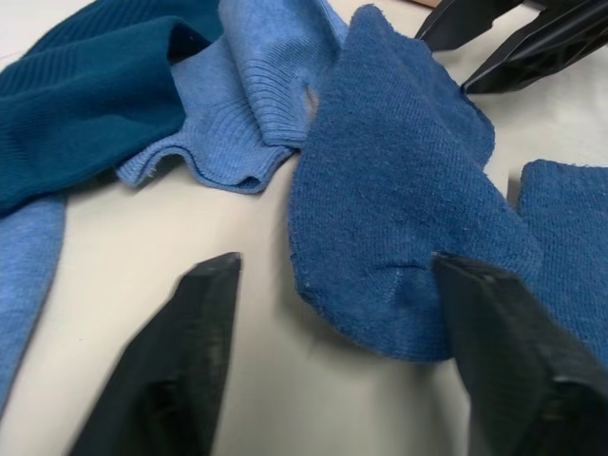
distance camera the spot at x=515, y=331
Around 2.4 in.
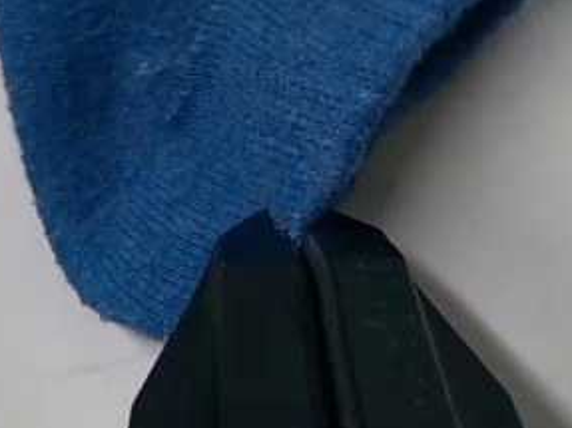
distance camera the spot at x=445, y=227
Around 4.0 in.
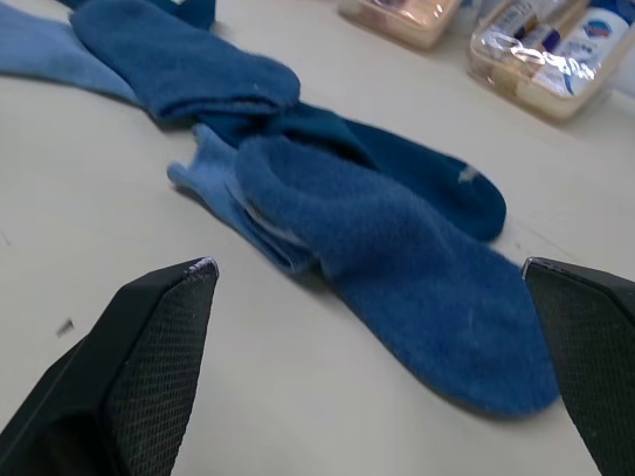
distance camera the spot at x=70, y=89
Around 10.1 in.
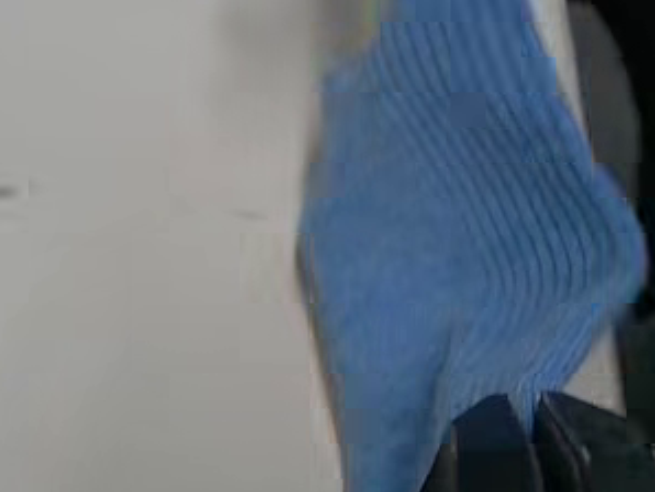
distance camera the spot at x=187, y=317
Around 8.2 in.
